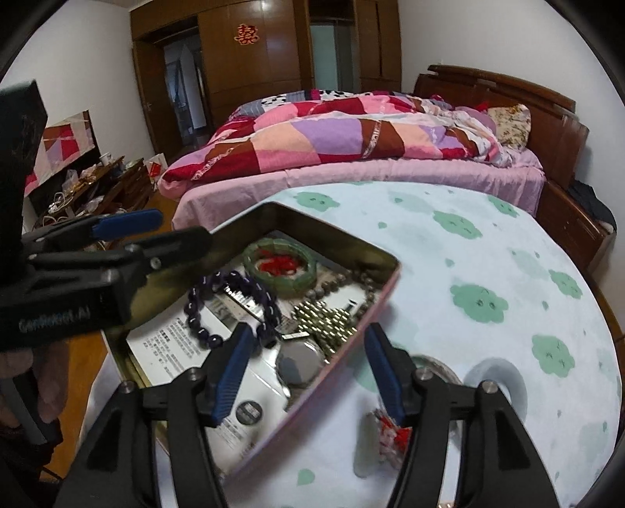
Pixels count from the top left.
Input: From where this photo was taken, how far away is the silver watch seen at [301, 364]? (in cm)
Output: 14.9
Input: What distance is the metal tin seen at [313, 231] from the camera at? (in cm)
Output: 21.8
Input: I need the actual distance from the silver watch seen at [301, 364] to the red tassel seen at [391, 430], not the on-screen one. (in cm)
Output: 7.5
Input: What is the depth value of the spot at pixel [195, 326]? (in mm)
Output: 173
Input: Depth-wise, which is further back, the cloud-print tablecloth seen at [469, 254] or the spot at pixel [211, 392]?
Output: cloud-print tablecloth seen at [469, 254]
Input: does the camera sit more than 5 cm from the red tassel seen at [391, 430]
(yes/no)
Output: Yes
